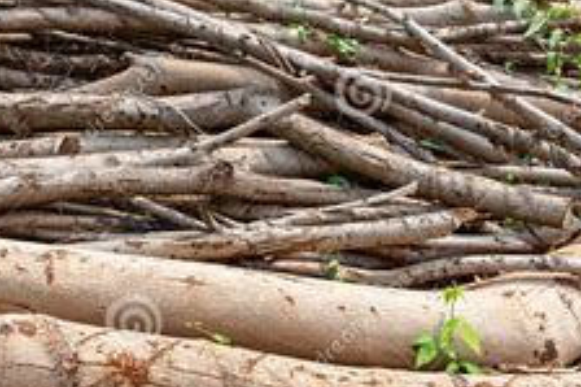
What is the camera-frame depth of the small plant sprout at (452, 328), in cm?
247.7
